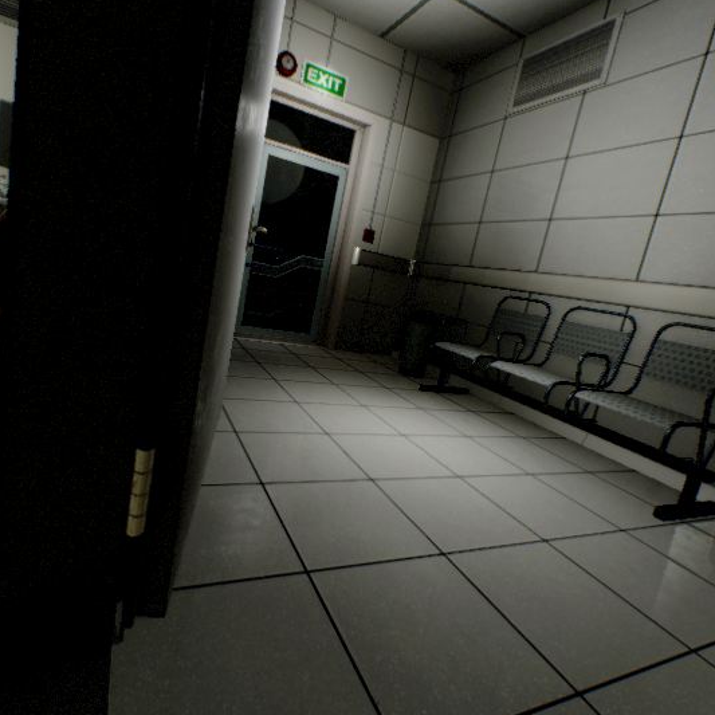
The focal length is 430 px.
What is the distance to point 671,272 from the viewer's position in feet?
9.28

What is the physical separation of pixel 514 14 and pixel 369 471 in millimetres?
4067

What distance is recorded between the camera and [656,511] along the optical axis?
2195mm

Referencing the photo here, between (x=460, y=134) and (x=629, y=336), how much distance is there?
9.65ft

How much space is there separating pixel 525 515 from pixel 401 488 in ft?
1.76

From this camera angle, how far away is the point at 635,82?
312cm

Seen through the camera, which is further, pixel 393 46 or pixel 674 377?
pixel 393 46

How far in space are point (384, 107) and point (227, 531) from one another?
15.3 ft

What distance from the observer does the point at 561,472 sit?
253 centimetres

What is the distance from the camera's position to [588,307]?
3245 mm

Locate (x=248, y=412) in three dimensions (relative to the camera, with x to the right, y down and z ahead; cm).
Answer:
(-62, 31, 239)

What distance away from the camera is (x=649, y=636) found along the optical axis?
4.32 ft

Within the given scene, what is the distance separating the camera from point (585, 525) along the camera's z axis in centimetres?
194

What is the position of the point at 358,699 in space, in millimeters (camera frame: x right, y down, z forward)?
(-1, 707, 901)

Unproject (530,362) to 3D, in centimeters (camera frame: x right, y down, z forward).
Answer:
(142, 4, 367)

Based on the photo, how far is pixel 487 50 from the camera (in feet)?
14.1

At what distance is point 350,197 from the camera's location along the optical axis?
188 inches

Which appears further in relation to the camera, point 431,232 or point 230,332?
point 431,232

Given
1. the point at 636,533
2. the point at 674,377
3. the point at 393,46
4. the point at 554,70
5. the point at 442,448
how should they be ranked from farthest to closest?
the point at 393,46 → the point at 554,70 → the point at 674,377 → the point at 442,448 → the point at 636,533

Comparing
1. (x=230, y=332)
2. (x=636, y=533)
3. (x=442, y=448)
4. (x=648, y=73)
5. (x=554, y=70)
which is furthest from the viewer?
(x=554, y=70)

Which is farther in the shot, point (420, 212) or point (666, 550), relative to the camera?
point (420, 212)

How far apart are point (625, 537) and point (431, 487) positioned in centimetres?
83

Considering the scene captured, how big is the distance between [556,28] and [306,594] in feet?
15.4
